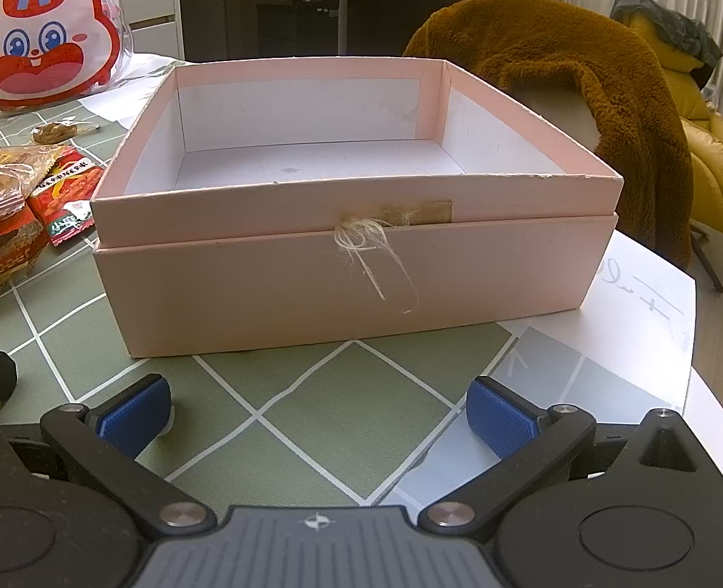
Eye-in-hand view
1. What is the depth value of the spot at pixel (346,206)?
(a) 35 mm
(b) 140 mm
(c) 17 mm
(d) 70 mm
b
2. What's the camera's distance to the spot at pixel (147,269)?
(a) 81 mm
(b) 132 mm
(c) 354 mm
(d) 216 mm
b
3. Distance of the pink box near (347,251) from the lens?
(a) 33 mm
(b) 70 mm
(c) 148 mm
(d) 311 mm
c
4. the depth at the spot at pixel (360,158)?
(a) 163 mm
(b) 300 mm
b
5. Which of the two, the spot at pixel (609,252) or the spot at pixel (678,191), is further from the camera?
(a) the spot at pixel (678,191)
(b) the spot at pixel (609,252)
a
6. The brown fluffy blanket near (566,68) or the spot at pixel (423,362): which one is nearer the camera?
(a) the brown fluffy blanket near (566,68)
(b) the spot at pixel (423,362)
b
